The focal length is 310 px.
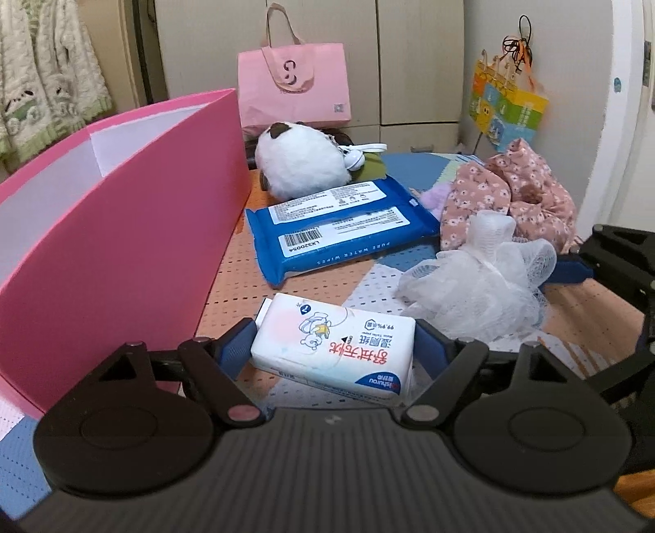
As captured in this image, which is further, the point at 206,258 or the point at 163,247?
the point at 206,258

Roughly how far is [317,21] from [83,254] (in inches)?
37.60

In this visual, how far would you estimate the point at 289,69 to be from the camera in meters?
0.73

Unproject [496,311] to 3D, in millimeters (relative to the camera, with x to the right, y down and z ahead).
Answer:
(80, 27, 131)

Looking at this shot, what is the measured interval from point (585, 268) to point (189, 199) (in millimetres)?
235

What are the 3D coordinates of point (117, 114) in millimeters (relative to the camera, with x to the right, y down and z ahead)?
(-772, -507, 815)

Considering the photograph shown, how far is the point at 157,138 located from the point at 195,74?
852mm

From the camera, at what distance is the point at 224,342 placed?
11.5 cm

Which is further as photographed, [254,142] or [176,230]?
[254,142]

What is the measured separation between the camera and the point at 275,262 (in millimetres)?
190

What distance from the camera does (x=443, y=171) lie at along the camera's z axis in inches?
12.82

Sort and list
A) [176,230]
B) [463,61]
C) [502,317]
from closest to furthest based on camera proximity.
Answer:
[502,317]
[176,230]
[463,61]

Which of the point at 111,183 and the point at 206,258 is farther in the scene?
the point at 206,258

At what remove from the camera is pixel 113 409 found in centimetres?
4.9

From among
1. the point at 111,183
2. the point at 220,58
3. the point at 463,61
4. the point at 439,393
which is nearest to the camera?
the point at 439,393

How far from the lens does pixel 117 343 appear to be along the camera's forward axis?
0.10 m

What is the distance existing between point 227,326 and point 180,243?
0.06 meters

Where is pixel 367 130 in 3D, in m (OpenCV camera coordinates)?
(0.125, -0.429, 0.990)

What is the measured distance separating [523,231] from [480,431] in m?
0.16

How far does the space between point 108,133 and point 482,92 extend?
897mm

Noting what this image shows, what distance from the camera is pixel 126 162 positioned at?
0.351 ft

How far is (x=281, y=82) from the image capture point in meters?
0.74

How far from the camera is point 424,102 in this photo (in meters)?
0.96
